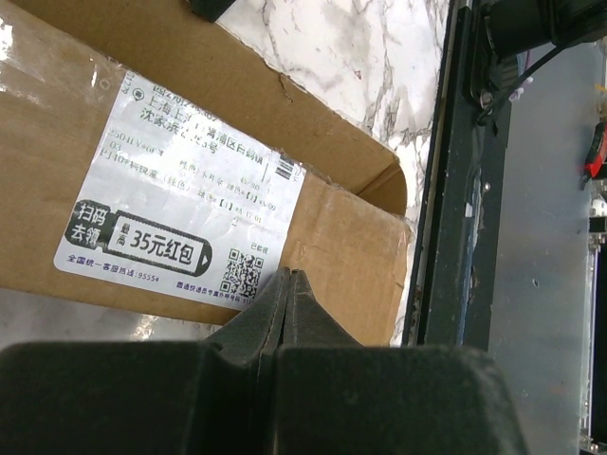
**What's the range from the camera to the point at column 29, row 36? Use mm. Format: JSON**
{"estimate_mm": 97}

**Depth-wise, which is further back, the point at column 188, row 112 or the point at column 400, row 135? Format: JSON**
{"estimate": "point at column 400, row 135"}

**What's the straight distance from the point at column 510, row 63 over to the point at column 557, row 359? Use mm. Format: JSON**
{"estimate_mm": 451}

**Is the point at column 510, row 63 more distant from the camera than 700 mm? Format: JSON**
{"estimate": false}

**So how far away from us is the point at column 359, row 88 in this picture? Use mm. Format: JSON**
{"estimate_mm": 294}

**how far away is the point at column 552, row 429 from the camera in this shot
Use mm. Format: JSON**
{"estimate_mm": 552}

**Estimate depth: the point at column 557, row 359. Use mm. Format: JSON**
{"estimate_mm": 577}

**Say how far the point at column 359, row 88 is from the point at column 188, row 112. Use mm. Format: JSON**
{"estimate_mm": 203}

